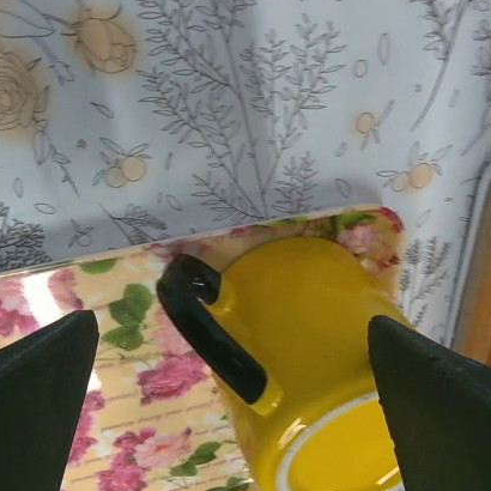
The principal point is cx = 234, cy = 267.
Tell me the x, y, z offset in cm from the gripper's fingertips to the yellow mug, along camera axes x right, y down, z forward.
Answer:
(1.7, 0.3, 2.7)
